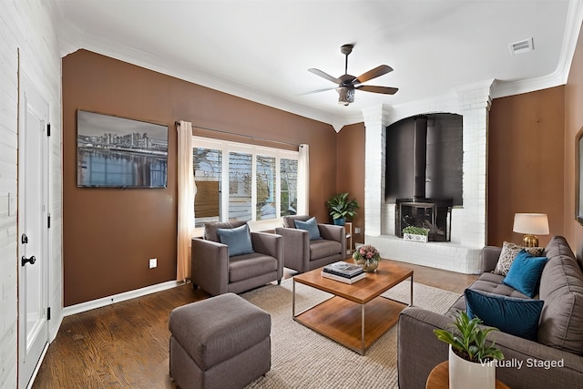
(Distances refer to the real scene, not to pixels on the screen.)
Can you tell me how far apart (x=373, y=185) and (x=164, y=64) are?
4.27 meters

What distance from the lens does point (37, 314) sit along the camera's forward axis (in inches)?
86.7

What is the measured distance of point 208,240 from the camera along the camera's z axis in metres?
3.63

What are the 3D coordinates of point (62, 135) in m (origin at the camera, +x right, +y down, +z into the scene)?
(-2.41, -0.62, 2.92)

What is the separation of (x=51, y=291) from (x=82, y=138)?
63.3 inches

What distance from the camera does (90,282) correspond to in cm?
312

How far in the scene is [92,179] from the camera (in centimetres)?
311

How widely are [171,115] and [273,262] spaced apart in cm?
246

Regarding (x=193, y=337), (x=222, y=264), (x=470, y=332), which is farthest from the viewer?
(x=222, y=264)

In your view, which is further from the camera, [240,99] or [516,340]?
[240,99]

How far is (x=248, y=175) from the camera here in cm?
488

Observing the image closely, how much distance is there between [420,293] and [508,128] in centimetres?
312

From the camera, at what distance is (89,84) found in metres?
3.11

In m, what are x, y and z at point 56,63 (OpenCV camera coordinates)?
(-2.30, -1.28, 2.72)

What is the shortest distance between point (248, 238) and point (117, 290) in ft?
5.52

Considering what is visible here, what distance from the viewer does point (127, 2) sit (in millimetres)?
2549

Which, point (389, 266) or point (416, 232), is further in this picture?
point (416, 232)

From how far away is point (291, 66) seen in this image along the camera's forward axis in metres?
3.82

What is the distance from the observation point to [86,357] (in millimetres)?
2246

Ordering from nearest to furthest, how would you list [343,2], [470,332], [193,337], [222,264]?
1. [470,332]
2. [193,337]
3. [343,2]
4. [222,264]

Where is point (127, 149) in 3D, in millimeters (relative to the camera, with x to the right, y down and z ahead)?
(-1997, -542, 3373)

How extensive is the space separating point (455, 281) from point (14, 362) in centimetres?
477

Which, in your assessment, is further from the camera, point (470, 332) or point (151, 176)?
point (151, 176)
